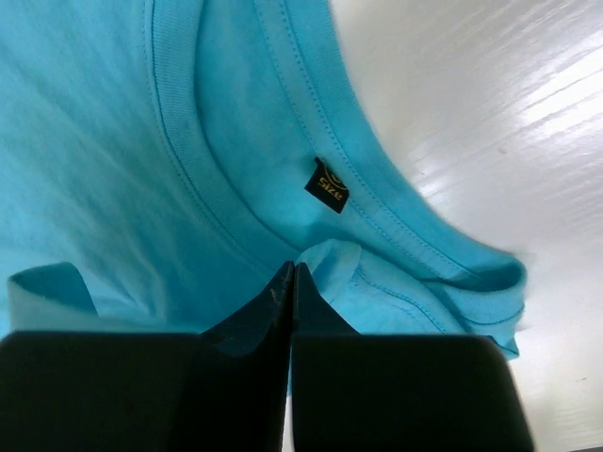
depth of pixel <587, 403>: 193 mm.
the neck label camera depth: 136 mm.
